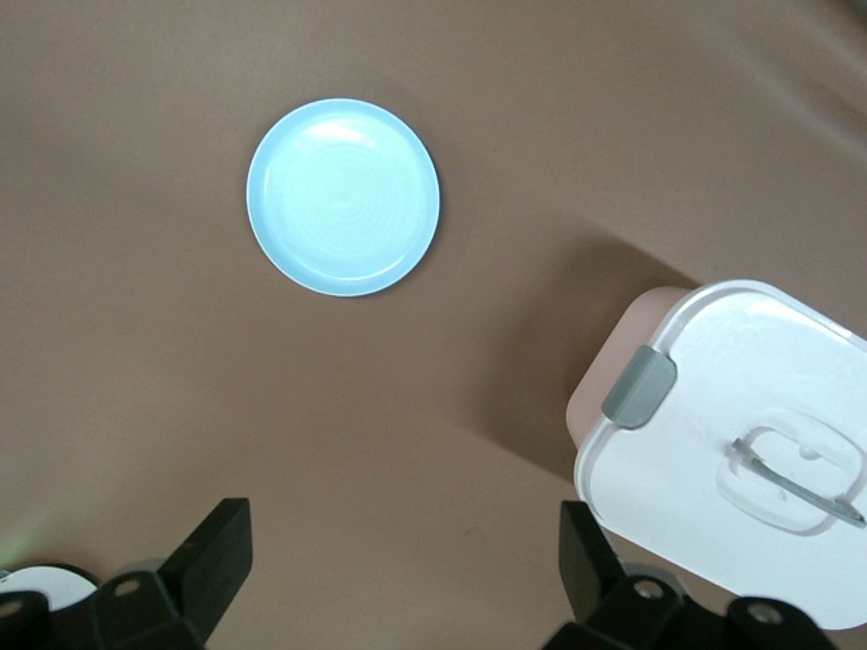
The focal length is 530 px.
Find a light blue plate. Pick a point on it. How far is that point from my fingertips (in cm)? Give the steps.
Where the fingertips would meet: pixel (404, 529), depth ≈ 16.4 cm
Light blue plate: pixel (342, 182), depth ≈ 51.3 cm
Ahead = object depth - fingertip depth = 51.3 - 16.4 = 34.9 cm
Right of the fingertips ≈ -8.3 cm
Down from the fingertips ≈ -20.8 cm
Distance = sqrt(ahead^2 + right^2 + down^2) = sqrt(34.9^2 + (-8.3)^2 + (-20.8)^2) = 41.5 cm
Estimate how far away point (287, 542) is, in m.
0.611
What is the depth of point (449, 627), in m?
0.643
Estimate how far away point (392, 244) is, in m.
0.527
